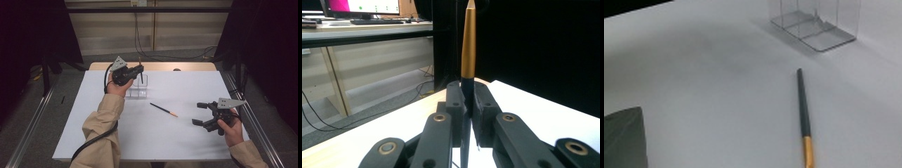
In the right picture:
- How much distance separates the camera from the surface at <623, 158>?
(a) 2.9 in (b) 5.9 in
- (a)
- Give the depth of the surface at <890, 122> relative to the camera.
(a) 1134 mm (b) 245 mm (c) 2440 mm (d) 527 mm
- (b)
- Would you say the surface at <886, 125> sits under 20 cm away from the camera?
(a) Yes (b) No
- (b)
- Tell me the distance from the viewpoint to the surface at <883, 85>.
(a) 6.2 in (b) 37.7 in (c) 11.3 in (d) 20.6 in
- (c)
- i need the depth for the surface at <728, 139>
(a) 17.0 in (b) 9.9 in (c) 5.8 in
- (b)
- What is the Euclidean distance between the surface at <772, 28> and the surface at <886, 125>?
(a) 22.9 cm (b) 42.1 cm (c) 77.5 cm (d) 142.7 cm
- (a)
